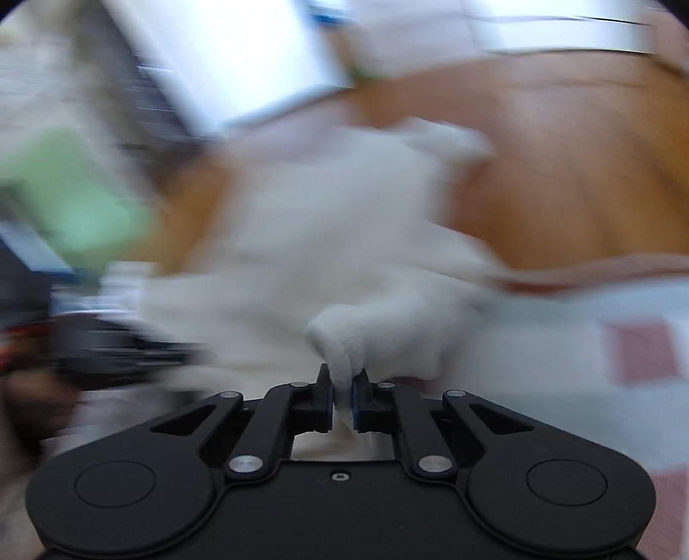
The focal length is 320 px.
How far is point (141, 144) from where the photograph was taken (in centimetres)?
180.3

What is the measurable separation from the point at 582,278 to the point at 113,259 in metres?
1.265

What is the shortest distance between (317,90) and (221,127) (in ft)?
2.049

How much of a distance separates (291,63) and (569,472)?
1.431m

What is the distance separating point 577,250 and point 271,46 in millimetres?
1342

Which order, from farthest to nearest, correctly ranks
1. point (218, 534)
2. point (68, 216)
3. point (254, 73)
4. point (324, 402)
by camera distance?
point (254, 73) > point (68, 216) > point (324, 402) > point (218, 534)

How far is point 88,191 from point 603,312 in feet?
4.400

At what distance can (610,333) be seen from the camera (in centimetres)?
17.5

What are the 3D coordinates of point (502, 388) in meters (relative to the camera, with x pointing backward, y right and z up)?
(-0.200, 0.115, -0.060)

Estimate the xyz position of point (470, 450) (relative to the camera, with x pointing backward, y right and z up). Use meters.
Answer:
(-0.068, 0.032, -0.035)

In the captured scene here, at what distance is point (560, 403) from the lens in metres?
0.173

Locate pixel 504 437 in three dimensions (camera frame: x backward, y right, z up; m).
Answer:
(-0.063, 0.038, -0.031)

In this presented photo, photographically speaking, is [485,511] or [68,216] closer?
[485,511]

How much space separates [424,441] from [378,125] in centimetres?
72.5

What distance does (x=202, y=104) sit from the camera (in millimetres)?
1356

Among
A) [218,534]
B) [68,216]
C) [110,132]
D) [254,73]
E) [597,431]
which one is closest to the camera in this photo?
[218,534]

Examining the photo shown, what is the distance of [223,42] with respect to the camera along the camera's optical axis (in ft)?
3.339

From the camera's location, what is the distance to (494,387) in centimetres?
20.4

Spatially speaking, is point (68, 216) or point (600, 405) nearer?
point (600, 405)

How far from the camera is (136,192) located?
1016 mm

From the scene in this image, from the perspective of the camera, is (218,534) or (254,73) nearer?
(218,534)

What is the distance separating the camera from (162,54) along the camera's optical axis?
1.094 m

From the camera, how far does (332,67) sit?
39.91 inches
